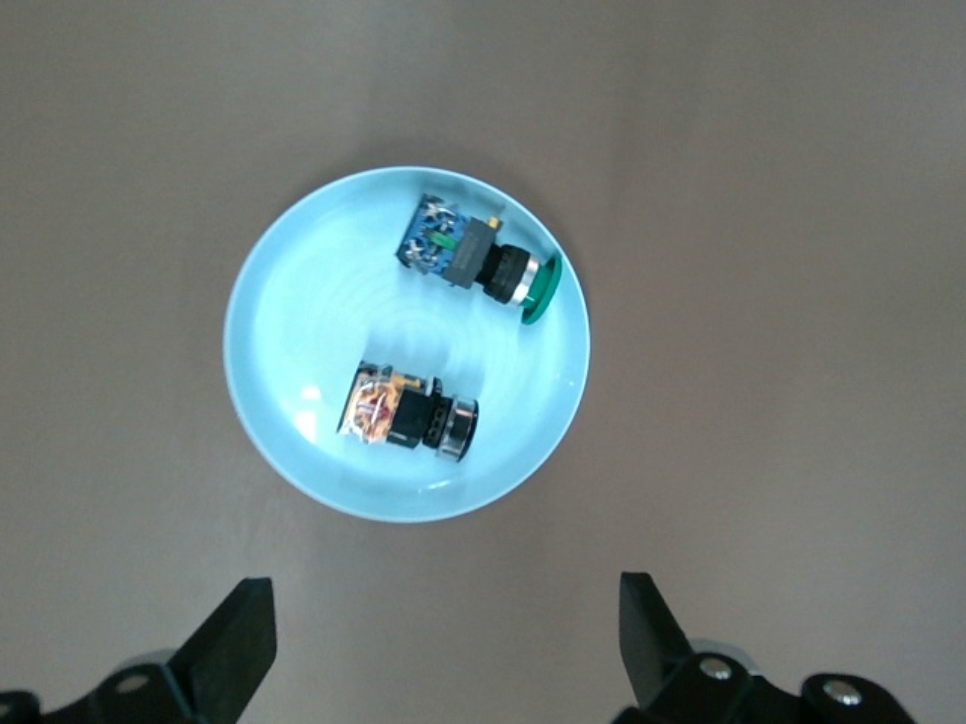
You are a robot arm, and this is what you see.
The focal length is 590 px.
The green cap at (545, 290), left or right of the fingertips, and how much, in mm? 39 millimeters right.
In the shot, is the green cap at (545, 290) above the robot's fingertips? Yes.
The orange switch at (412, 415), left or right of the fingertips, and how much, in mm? 28 millimeters left.
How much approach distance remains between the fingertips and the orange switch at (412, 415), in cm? 13 centimeters.
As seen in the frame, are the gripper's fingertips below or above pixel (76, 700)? Above.
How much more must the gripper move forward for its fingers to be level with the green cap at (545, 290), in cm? 14 centimeters.
